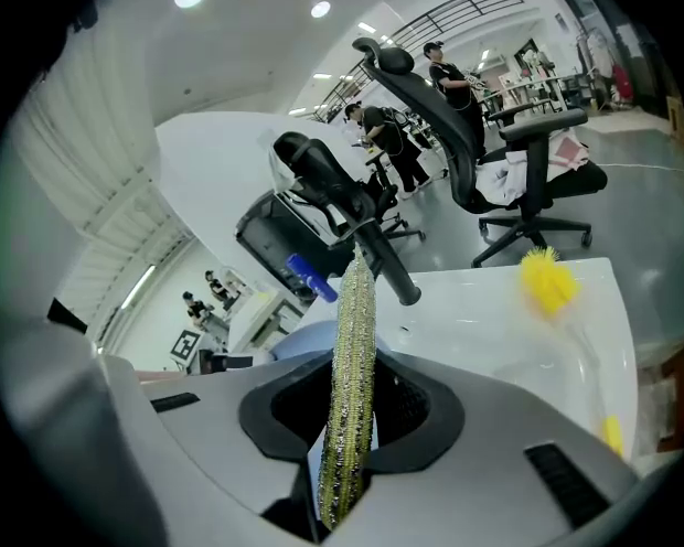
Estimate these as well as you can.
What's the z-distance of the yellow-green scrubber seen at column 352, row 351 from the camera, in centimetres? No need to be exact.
8 cm
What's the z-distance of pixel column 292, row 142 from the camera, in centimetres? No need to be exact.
81 cm
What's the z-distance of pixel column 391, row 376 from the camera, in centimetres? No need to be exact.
7 cm
